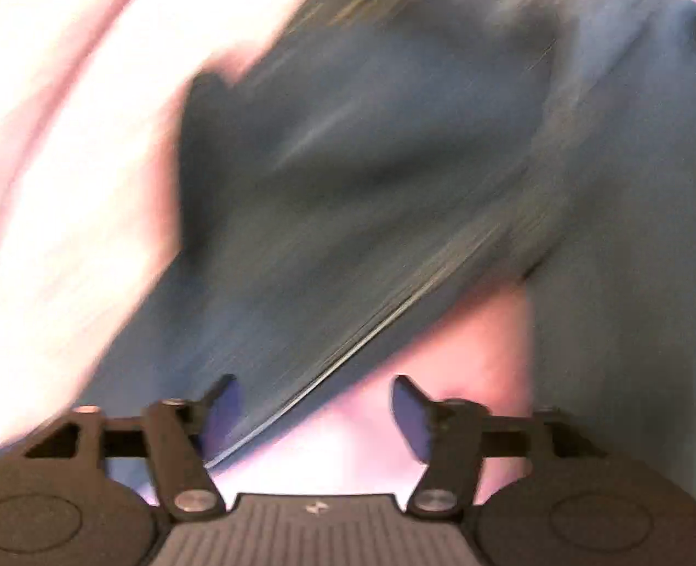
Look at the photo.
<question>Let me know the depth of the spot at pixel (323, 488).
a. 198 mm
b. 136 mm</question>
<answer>a. 198 mm</answer>
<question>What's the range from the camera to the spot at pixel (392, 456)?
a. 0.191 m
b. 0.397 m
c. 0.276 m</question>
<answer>a. 0.191 m</answer>
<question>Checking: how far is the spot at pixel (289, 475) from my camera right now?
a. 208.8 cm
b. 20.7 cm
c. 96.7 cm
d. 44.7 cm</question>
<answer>b. 20.7 cm</answer>
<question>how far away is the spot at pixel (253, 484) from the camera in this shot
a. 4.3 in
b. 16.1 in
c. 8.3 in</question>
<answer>c. 8.3 in</answer>
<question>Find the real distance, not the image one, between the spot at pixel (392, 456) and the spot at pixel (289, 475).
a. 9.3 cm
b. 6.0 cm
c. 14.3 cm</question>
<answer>b. 6.0 cm</answer>
